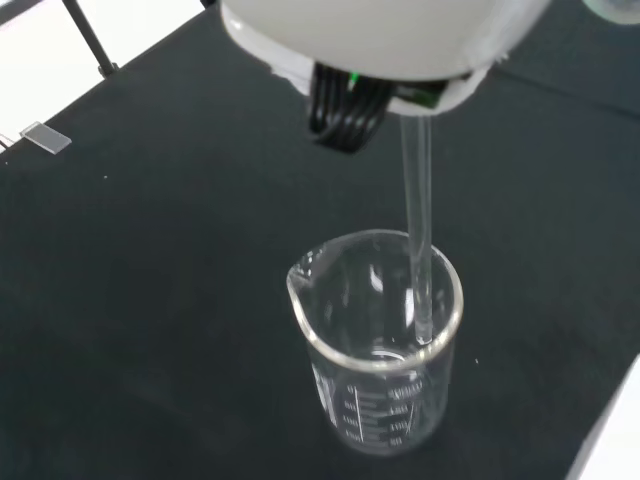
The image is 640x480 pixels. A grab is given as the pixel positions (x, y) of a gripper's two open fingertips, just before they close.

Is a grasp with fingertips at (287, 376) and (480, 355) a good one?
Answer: Yes

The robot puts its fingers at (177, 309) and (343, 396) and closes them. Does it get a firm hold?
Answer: No

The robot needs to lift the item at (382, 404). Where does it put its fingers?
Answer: [[270, 336], [479, 325]]

